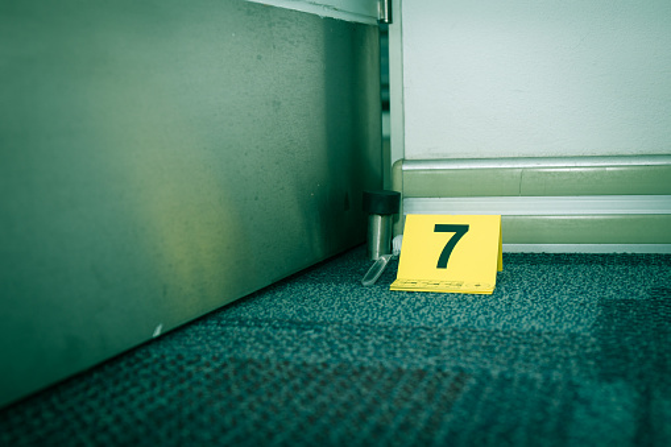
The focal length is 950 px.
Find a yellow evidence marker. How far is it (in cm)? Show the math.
Position in the image: (450, 253)
Opposite edges: (398, 261), (501, 248)
Size in pixels = sqrt((501 - 398)^2 + (261 - 248)^2) = 104 px
Real size ≈ 11.7 cm
Depth = focal length * real size / size in pixels = 950 * 11.7 / 104 = 106.9 cm
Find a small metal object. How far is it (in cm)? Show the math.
Position in the image: (380, 220)
Opposite edges: (375, 260), (382, 190)
Size in pixels = sqrt((382 - 375)^2 + (260 - 190)^2) = 70 px
Real size ≈ 8.9 cm
Depth = focal length * real size / size in pixels = 950 * 8.9 / 70 = 120.8 cm
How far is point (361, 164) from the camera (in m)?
1.282
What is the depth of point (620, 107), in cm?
119.1
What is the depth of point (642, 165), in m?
1.181
